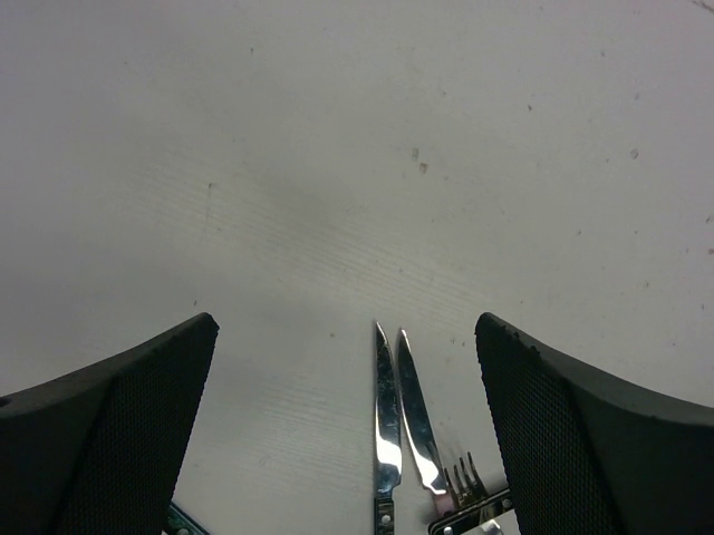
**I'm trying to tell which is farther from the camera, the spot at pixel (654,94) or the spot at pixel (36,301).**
spot at pixel (654,94)

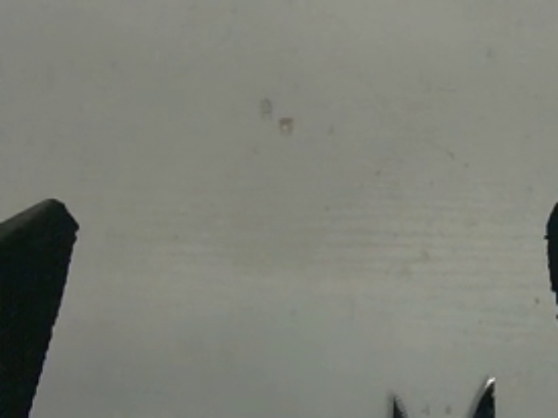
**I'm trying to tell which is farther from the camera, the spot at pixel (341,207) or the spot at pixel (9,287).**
spot at pixel (341,207)

